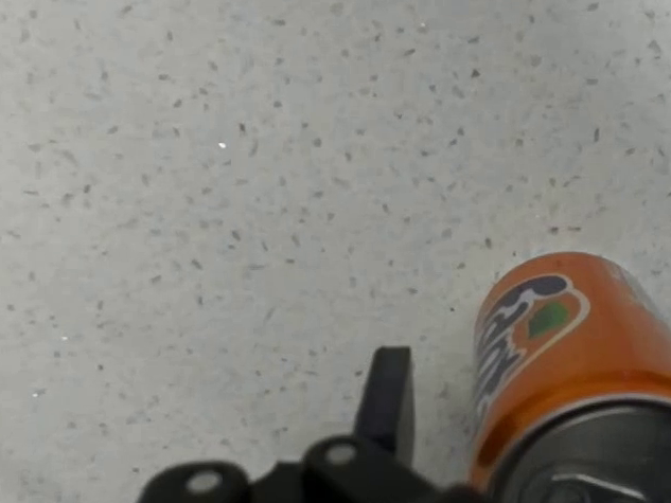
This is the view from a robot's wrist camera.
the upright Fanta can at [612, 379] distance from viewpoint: 13.6 cm.
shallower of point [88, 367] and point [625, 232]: Point [625, 232].
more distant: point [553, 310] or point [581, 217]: Point [581, 217].
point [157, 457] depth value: 26.7 cm.
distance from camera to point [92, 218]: 25.1 cm.
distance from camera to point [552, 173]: 22.2 cm.
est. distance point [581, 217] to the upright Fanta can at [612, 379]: 9.8 cm.
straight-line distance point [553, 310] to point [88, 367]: 15.7 cm.
